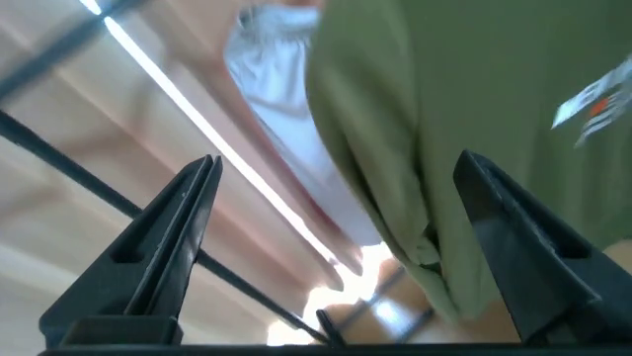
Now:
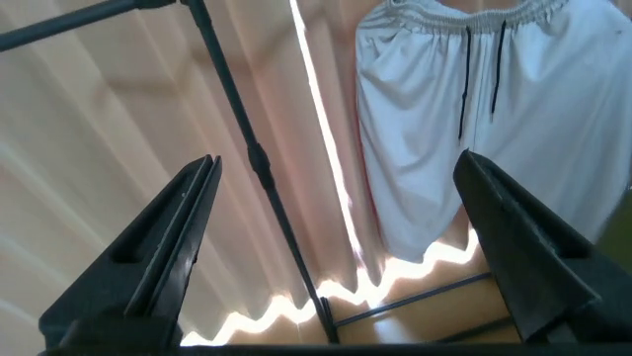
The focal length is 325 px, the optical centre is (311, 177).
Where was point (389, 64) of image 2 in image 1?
[269, 83]
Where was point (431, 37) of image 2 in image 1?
[295, 44]
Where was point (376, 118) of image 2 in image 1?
[283, 135]
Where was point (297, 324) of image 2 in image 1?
[301, 342]
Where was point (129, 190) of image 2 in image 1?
hidden
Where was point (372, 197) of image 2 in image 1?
[317, 204]
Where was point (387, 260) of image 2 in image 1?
[360, 249]
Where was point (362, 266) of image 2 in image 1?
[339, 264]
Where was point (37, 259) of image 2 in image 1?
out of view
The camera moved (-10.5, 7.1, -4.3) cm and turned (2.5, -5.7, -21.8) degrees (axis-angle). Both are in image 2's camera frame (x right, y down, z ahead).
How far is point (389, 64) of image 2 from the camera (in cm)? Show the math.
Same point in image 1: (269, 83)
Lens distortion: small
Without the rotation = (269, 83) rotated by (-2.5, 5.7, 21.8) degrees = (336, 95)
Shift in x = 336 − 389 = -53 px
Pixels from centre = 336 − 311 = 25 px
Depth = (focal length × move right − pixels from centre × move ahead) / shift = (325 × (-10.5) − 25 × (-4.3)) / (-53) = (-3412.5 − (-107.5)) / (-53) = -3305 / (-53) = 62.4 cm
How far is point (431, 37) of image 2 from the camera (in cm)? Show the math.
Same point in image 1: (295, 44)
Lens distortion: small
Without the rotation = (295, 44) rotated by (-2.5, 5.7, 21.8) degrees = (374, 69)
Shift in x = 374 − 431 = -57 px
Pixels from centre = 374 − 311 = 63 px
Depth = (focal length × move right − pixels from centre × move ahead) / shift = (325 × (-10.5) − 63 × (-4.3)) / (-57) = (-3412.5 − (-270.9)) / (-57) = -3141.6 / (-57) = 55.1 cm
